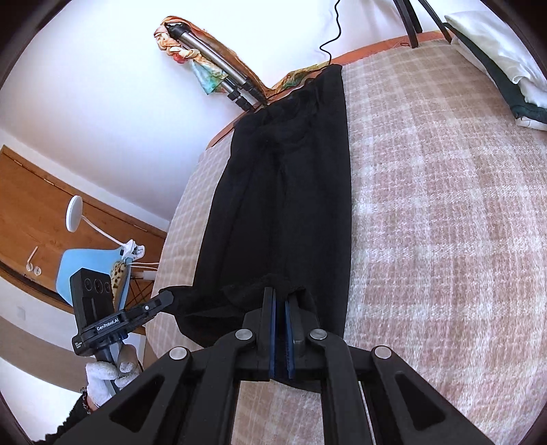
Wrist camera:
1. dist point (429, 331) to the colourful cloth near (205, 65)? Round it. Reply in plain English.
The straight-line distance between point (429, 331) and the colourful cloth near (205, 65) is 55 centimetres.
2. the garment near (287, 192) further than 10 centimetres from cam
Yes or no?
Yes.
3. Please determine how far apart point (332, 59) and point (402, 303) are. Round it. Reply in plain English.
The segment joining point (332, 59) and point (402, 303) has a length of 46 centimetres.
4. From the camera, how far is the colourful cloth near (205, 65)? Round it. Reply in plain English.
The distance from the camera to the colourful cloth near (205, 65) is 33 centimetres.
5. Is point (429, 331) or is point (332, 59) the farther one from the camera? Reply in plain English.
In terms of distance to the camera, between point (429, 331) and point (332, 59) the larger belongs to point (332, 59).
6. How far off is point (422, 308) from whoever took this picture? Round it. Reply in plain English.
The distance between the camera and point (422, 308) comes out to 9 centimetres.
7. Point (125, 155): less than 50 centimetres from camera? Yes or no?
No.
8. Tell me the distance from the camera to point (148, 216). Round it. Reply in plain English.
From the lens, point (148, 216) is about 154 centimetres away.
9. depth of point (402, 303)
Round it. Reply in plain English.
Point (402, 303) lies at roughly 11 centimetres from the camera.
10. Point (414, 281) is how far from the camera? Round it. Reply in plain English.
From the viewpoint of this photo, point (414, 281) is 11 centimetres away.
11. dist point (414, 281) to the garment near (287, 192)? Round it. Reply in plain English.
The vector from point (414, 281) to the garment near (287, 192) has a length of 15 centimetres.
